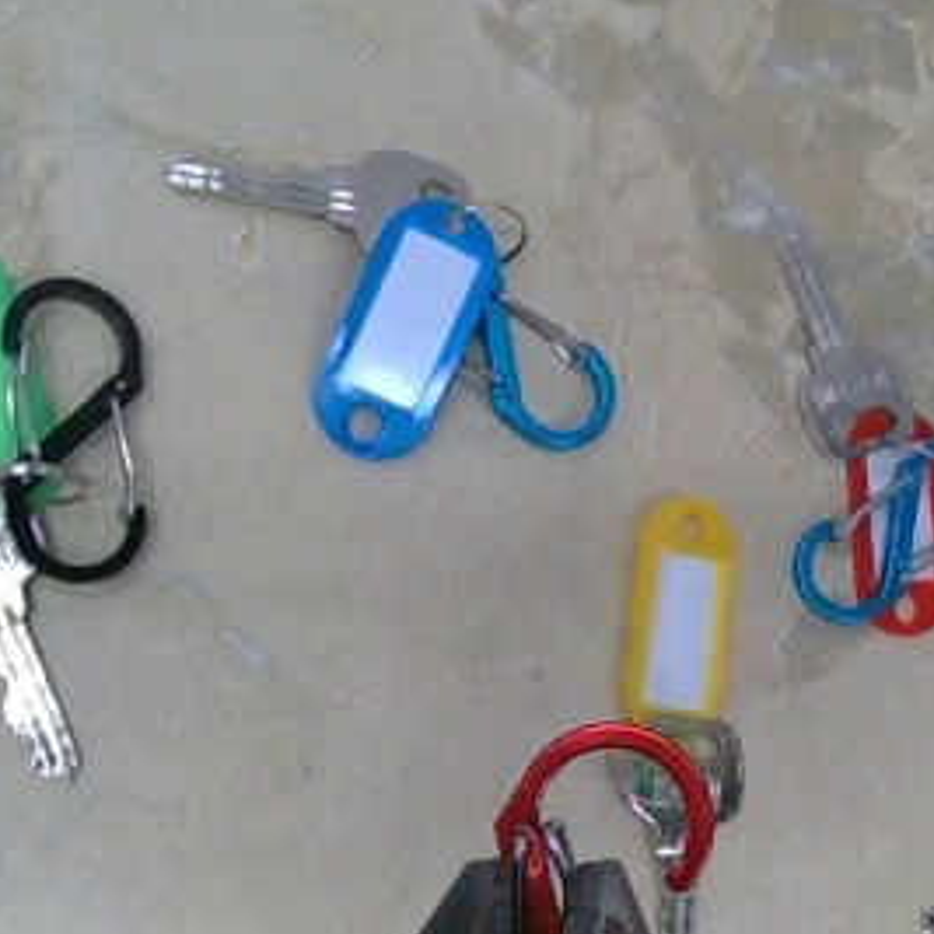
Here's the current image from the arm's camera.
> Suppose a haze effect is added that grows stronger toward the bottom of the picture; which of the red carabiner clip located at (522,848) or the blue-tag key located at (432,278) looks hazier?
the red carabiner clip
> For a time-of-flight sensor at the lens, would the red carabiner clip or the blue-tag key located at (432,278) return its echo later? Answer the red carabiner clip or the blue-tag key located at (432,278).
the blue-tag key
